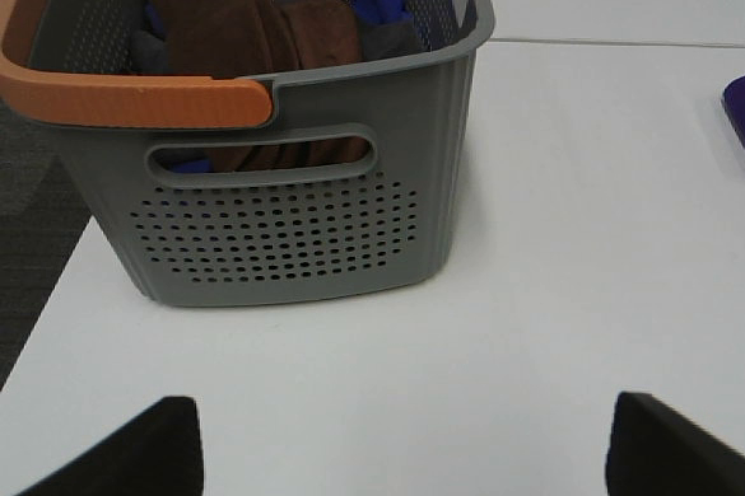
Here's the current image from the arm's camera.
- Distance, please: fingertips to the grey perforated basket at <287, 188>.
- 10.0 in
